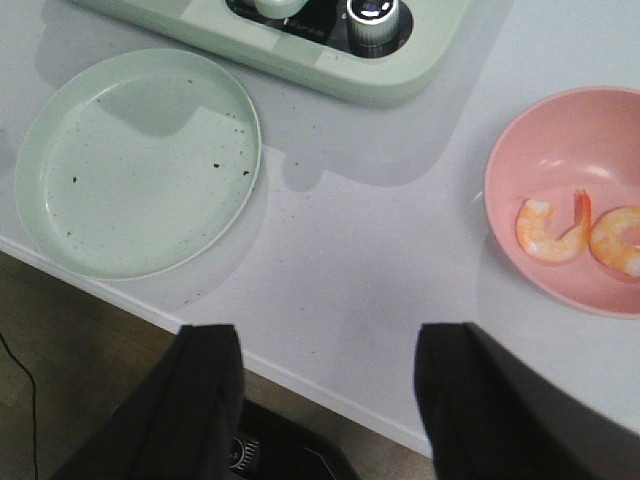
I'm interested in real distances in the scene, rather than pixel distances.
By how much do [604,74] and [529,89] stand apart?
5.4 centimetres

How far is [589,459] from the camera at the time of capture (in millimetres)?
65

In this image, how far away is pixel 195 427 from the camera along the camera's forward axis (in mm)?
79

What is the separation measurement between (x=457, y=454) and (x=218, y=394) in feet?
0.139

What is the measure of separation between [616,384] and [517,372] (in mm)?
261

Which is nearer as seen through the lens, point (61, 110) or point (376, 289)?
point (376, 289)

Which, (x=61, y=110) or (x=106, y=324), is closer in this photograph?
(x=61, y=110)

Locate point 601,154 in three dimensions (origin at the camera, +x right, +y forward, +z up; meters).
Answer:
(0.184, 0.321, 0.048)

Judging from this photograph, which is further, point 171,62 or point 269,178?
point 171,62

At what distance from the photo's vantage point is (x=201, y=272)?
35.0cm

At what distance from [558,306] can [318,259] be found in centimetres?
15.7

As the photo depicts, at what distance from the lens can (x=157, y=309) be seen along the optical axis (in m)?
0.347

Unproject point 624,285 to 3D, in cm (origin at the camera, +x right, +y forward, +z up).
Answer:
(18.5, 29.9, -3.4)

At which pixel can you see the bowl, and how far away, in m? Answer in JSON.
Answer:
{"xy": [520, 150], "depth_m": 0.311}

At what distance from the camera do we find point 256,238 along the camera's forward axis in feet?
1.158

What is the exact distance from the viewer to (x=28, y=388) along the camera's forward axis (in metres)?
1.206

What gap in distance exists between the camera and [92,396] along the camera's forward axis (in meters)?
1.177

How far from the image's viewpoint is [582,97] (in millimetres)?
295
